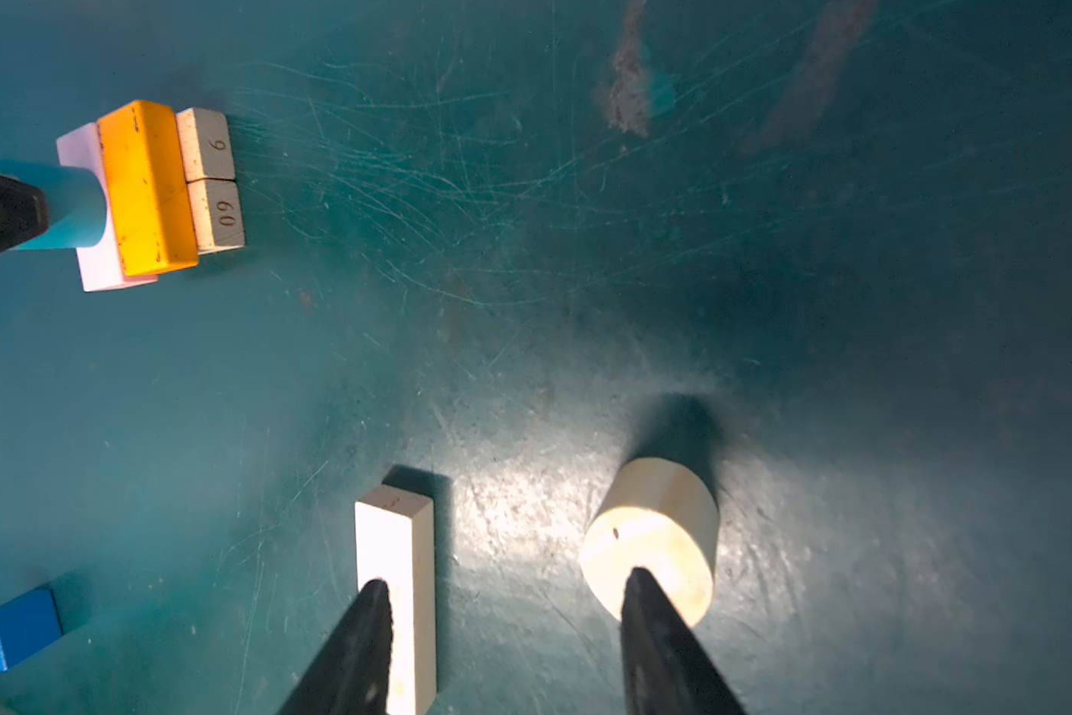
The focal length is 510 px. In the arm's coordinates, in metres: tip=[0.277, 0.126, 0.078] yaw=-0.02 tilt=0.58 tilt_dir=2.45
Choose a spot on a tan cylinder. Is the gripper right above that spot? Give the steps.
Tan cylinder: pixel (653, 526)
Going straight down, the gripper lands at: (591, 462)
Gap right in the image: about 0.023 m
Gap up in the image: about 0.000 m
Image right, in the arm's axes = (cos(yaw), sin(yaw)) = (cos(-0.02), sin(-0.02)) = (1.000, -0.020)
Image up, in the arm's axes = (-sin(yaw), cos(yaw)) = (0.020, 1.000)
Move = gap right * image right + gap up * image up = 0.023 * (1.000, -0.020) + 0.000 * (0.020, 1.000) = (0.023, 0.000) m
Target = tip + move = (0.277, 0.126) + (0.023, 0.000) = (0.300, 0.126) m
Distance to move = sqrt(0.023^2 + 0.000^2) = 0.023 m
Lined up (within 0.02 m)? 0.023 >= 0.02, so no
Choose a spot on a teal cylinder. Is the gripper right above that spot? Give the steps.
Teal cylinder: pixel (71, 188)
Going straight down, the gripper lands at: (591, 462)
Gap right in the image: about -0.191 m
Gap up in the image: about 0.082 m
Image right, in the arm's axes = (cos(yaw), sin(yaw)) = (cos(-0.02), sin(-0.02)) = (1.000, -0.020)
Image up, in the arm's axes = (-sin(yaw), cos(yaw)) = (0.020, 1.000)
Move = gap right * image right + gap up * image up = -0.191 * (1.000, -0.020) + 0.082 * (0.020, 1.000) = (-0.189, 0.086) m
Target = tip + move = (0.277, 0.126) + (-0.189, 0.086) = (0.088, 0.212) m
Distance to move = sqrt((-0.189)^2 + 0.086^2) = 0.208 m
Lined up (within 0.02 m)? 0.208 >= 0.02, so no
